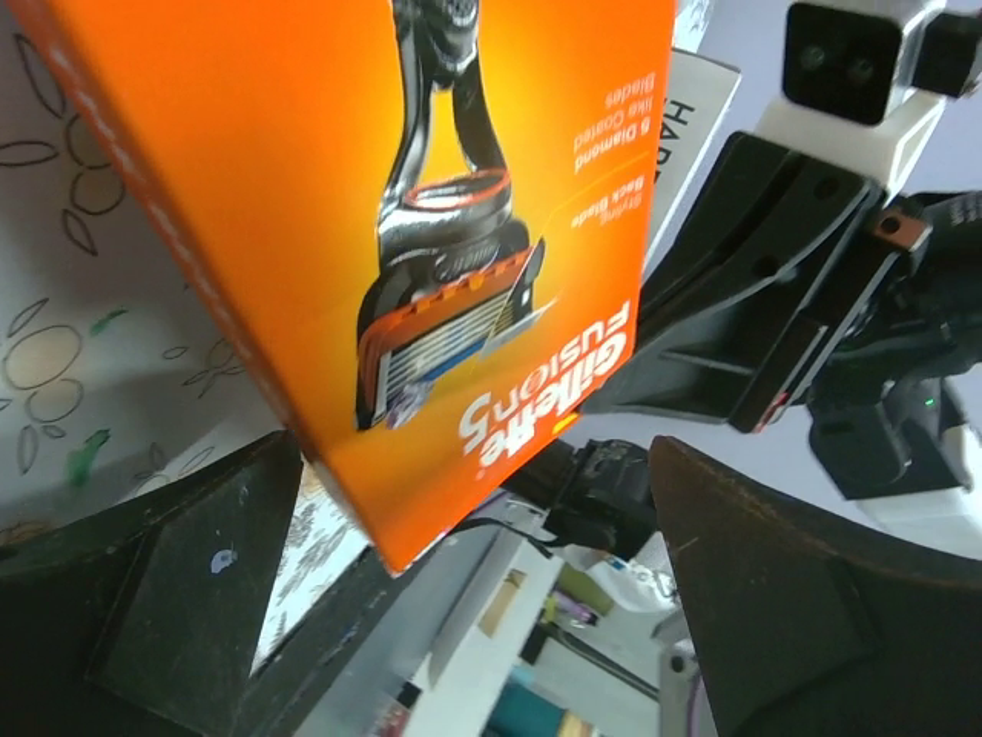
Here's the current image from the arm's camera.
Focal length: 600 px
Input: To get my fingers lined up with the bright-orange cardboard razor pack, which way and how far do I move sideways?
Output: The TCP must translate sideways to align with the bright-orange cardboard razor pack, by 1.1cm left.
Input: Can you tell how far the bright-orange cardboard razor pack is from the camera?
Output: The bright-orange cardboard razor pack sits 9.3cm from the camera.
